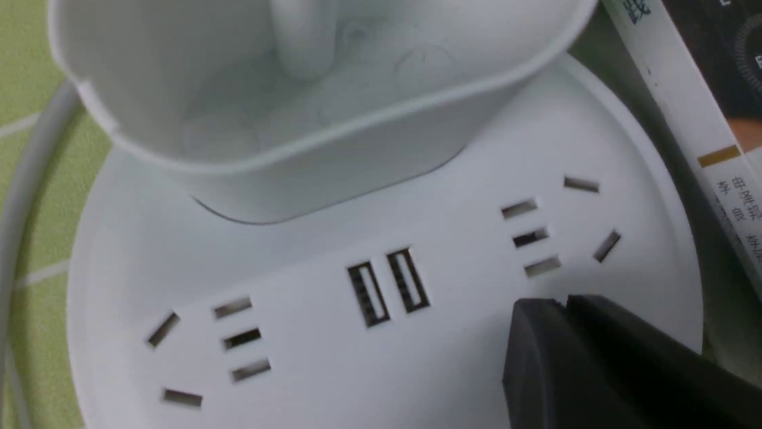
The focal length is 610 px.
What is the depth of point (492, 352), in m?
0.12
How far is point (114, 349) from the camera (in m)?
0.12
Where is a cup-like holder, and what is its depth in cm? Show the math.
Position in the image: (298, 169)
Opposite edges: (71, 80), (529, 80)
Apparent span = 529 − 71 = 458 px
Actual span ≈ 5.7 cm
Distance from the camera = focal length × actual span / apparent span = 610 × 5.7 / 458 = 7.6 cm
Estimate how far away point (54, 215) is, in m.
0.15
